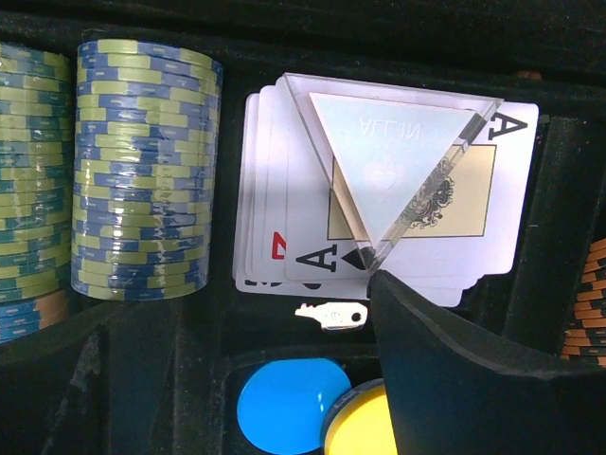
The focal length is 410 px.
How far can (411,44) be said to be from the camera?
0.12m

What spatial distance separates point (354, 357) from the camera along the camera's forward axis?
0.564ft

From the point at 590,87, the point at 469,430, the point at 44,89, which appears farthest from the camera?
the point at 590,87

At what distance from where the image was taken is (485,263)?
0.514 ft

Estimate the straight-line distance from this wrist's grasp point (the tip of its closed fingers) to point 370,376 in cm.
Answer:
6.9

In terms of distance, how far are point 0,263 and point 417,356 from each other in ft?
0.36

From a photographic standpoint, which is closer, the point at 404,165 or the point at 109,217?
the point at 109,217

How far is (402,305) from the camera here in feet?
0.35

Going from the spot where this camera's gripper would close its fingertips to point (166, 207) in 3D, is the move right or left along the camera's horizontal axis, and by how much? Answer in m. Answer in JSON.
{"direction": "left", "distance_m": 0.027}

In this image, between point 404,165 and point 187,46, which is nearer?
point 187,46

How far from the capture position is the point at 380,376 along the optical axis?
0.18m

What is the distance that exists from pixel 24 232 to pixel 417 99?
0.12 meters

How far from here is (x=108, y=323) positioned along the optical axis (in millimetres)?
91

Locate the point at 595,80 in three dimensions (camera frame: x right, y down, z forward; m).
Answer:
(0.096, -0.048, 0.136)

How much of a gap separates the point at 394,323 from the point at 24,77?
115mm

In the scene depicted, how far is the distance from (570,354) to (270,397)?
0.13 meters

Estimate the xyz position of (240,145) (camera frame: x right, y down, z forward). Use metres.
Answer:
(-0.020, -0.026, 0.130)

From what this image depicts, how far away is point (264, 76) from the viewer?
12.2cm

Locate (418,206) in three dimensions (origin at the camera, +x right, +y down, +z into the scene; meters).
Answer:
(0.039, -0.007, 0.141)

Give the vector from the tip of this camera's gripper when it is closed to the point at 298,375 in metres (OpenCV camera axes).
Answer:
(0.009, 0.043, 0.019)

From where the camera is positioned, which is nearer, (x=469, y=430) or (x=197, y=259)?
(x=469, y=430)

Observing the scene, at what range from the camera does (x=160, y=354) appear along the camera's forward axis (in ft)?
0.41

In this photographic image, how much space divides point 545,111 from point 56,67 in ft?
0.54

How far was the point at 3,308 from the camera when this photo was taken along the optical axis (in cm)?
10.8

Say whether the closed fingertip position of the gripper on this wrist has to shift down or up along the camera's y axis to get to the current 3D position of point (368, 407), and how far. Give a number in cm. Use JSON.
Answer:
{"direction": "down", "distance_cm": 5.5}

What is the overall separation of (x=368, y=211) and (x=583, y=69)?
8.2 centimetres

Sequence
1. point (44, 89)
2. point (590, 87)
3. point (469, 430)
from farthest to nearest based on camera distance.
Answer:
point (590, 87) → point (44, 89) → point (469, 430)
